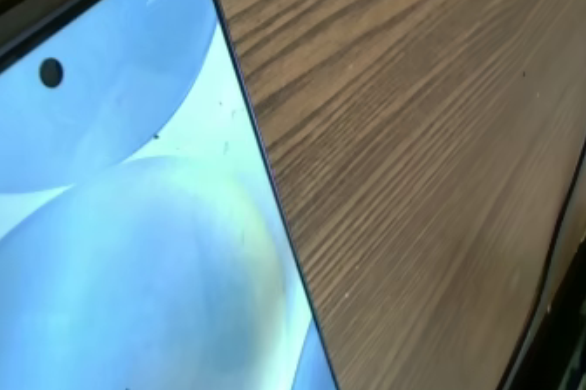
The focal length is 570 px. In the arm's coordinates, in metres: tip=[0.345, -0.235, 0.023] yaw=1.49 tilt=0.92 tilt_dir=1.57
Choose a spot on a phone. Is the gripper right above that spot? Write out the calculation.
Phone: pixel (51, 284)
Where the gripper would land: (234, 256)
Error right in the picture ≈ -0.035 m
Error up in the picture ≈ 0.017 m (measured parallel to the ground, though from here the point appears below the landing spot)
Picture right, in the arm's axes = (cos(yaw), sin(yaw)) = (cos(1.49), sin(1.49)) = (0.081, 0.997)
Picture up, in the arm's axes = (-sin(yaw), cos(yaw)) = (-0.997, 0.081)
Move = error right × picture right + error up × picture up = -0.035 × (0.081, 0.997) + 0.017 × (-0.997, 0.081) = (-0.020, -0.034) m
Goal = tip + move = (0.345, -0.235) + (-0.020, -0.034) = (0.325, -0.269) m
Distance to move = √((-0.020)² + (-0.034)²) = 0.039 m
Lined up (within 0.02 m)? 0.039 ≥ 0.02, so no
